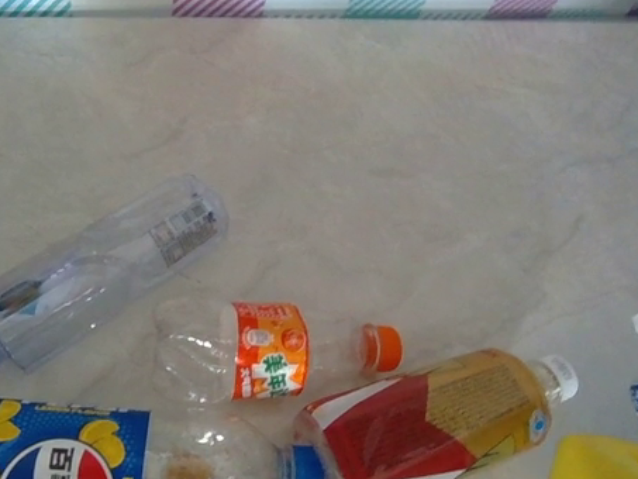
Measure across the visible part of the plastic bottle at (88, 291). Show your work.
Real span ≈ 5.4 cm
Opposite edges: (58, 243), (106, 320)
Span in the image = √((106 - 58)² + (320 - 243)²) = 91 px
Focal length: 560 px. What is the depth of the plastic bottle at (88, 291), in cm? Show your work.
Depth = focal length × real span / span in the image = 560 × 5.4 / 91 = 33.2 cm
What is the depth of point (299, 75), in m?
0.491
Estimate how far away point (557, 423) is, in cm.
38.4
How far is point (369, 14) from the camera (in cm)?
56.6
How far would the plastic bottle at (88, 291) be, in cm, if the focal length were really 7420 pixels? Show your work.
Depth = focal length × real span / span in the image = 7420 × 5.4 / 91 = 440.3 cm
